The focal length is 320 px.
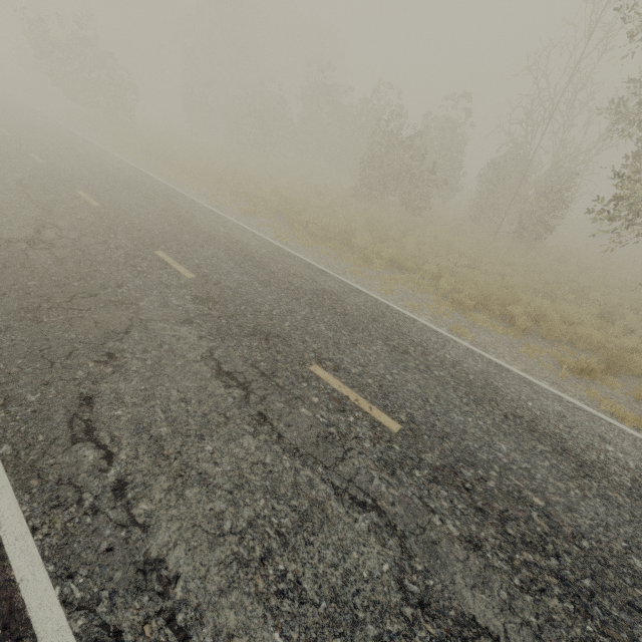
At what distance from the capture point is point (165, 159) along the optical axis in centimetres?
1712

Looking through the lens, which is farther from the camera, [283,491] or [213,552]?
[283,491]

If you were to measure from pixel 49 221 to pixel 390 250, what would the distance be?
9778mm

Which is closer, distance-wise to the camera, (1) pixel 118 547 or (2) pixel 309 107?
(1) pixel 118 547

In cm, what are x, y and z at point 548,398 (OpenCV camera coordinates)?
(425, 146, 601)

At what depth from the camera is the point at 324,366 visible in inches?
207

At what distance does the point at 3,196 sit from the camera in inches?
332

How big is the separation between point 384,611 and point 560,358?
7.28m

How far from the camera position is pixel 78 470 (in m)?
3.21

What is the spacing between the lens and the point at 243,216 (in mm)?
12312

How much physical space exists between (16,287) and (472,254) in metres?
14.6

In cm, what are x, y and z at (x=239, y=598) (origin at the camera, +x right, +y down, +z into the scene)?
(-67, 227, 263)

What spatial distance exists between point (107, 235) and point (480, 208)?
70.0ft

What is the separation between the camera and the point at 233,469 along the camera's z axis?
3.50m

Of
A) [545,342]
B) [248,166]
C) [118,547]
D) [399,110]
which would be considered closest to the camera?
[118,547]

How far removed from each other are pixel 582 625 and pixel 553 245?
2189 cm

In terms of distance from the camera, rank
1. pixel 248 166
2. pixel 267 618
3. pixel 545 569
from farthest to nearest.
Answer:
pixel 248 166 → pixel 545 569 → pixel 267 618

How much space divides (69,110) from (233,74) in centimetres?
1541

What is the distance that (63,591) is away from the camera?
8.16 ft

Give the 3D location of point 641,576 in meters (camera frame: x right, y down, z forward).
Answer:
(3.42, 2.72, 3.42)

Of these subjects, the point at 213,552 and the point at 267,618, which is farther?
the point at 213,552
